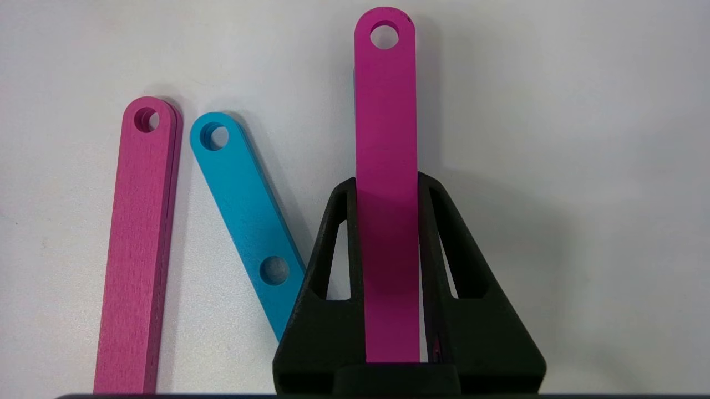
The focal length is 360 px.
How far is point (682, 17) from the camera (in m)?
0.125
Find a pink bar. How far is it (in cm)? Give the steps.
Location: (139, 250)
Opposite edges: (109, 243), (169, 249)
Apparent span = √((169 - 109)² + (249 - 243)²) = 60 px
Actual span ≈ 2.0 cm
Distance = focal length × actual span / apparent span = 360 × 2.0 / 60 = 12.0 cm
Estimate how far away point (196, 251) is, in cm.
13.0
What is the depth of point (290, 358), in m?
0.071
